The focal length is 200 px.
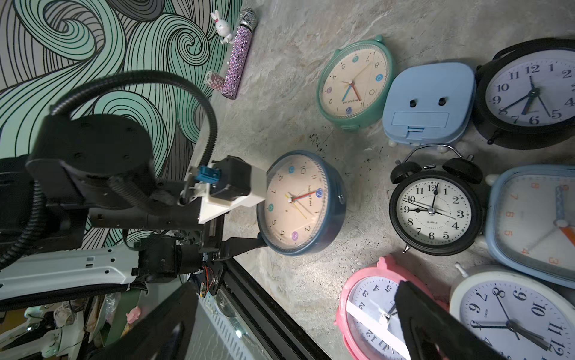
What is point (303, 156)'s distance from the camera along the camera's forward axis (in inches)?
10.15

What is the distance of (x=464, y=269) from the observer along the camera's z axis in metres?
0.21

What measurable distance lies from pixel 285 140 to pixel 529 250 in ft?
1.17

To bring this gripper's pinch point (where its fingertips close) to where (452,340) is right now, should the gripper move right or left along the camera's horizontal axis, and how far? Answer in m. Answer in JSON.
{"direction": "right", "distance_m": 0.050}

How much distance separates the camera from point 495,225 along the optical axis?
19.2 centimetres

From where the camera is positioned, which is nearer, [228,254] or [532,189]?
[532,189]

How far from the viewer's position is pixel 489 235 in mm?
192

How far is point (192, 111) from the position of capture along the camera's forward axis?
2.301ft

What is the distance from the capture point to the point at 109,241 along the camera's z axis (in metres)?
0.64

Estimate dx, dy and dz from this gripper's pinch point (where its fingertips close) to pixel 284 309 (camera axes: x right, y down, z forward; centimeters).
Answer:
(-1.5, 15.6, 24.5)

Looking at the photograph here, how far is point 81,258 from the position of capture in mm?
338

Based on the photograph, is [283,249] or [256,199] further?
[283,249]

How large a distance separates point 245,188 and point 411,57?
1.001 ft

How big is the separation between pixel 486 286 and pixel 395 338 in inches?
3.95

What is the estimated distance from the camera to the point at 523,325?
0.553ft

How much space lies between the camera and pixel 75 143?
144 millimetres

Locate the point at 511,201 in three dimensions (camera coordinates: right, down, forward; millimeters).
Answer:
(206, 21, 189)

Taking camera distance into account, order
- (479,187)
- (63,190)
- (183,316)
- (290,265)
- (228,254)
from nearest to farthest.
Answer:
(183,316) → (63,190) → (479,187) → (228,254) → (290,265)

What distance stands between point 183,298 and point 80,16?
72.4cm

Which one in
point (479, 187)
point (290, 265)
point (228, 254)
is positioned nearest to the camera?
point (479, 187)

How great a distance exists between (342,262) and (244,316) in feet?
0.76

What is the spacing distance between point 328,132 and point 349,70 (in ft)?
0.32

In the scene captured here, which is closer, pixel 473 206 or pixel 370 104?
pixel 473 206

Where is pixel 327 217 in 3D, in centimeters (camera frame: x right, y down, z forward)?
(3.8, 4.1, 22.1)

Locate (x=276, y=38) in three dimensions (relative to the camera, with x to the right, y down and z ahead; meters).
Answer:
(-0.043, -0.332, 0.516)

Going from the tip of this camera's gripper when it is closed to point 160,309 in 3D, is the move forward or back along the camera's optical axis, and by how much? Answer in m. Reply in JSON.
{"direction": "back", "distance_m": 0.019}

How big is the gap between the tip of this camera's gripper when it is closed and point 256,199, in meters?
0.11
